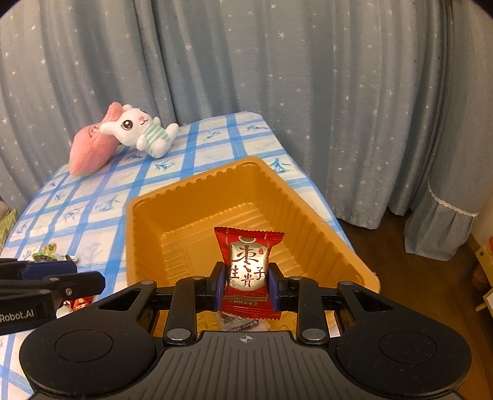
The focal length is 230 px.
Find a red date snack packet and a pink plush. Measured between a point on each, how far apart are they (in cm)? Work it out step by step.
Red date snack packet: pixel (245, 250), depth ≈ 13.8 cm
Pink plush: pixel (91, 150), depth ≈ 49.9 cm
Difference across the image ≈ 45.2 cm
Depth difference = 49.9 - 13.8 = 36.1 cm
Total distance = sqrt(difference across the image^2 + depth difference^2) = sqrt(45.2^2 + 36.1^2) = 57.8 cm
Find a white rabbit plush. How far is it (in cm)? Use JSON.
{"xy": [136, 128], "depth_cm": 48.3}
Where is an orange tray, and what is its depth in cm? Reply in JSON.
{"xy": [172, 243], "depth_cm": 32.9}
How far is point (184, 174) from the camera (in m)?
0.466
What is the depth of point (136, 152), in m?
0.619
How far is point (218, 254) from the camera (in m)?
0.307
